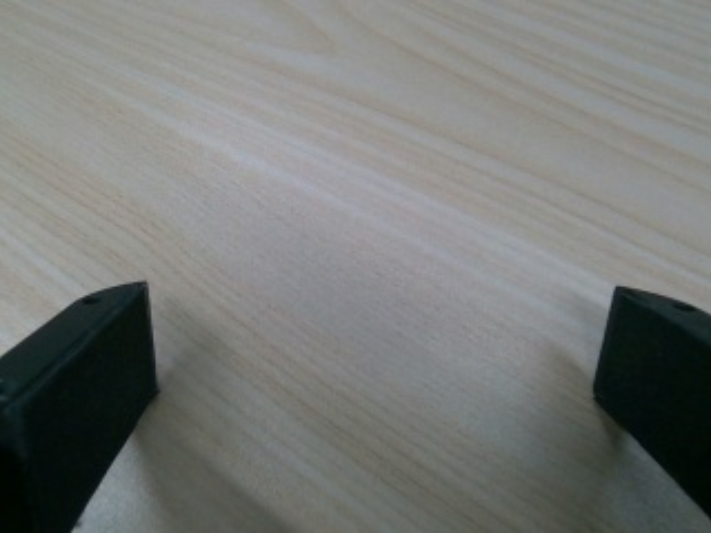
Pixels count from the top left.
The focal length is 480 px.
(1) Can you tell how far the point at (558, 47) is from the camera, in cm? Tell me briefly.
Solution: The point at (558, 47) is at a depth of 15.1 cm.
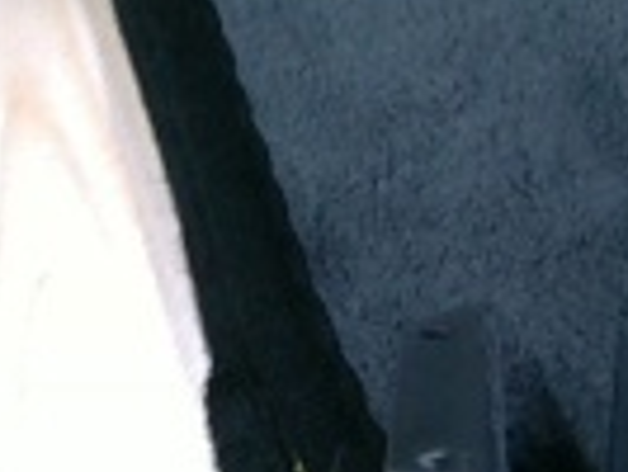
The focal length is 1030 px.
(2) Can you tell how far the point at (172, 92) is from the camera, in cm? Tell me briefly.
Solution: The point at (172, 92) is at a depth of 16.5 cm.
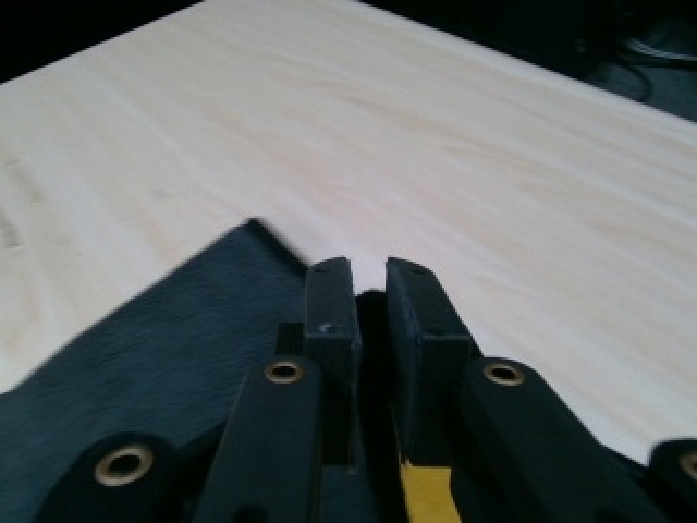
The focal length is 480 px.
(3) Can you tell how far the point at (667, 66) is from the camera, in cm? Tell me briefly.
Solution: The point at (667, 66) is at a depth of 161.1 cm.
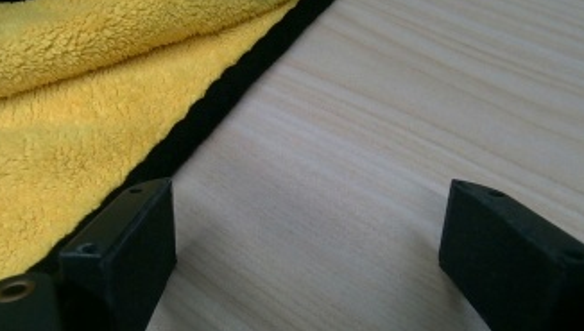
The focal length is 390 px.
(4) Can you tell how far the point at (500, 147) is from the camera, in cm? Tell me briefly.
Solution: The point at (500, 147) is at a depth of 12.7 cm.
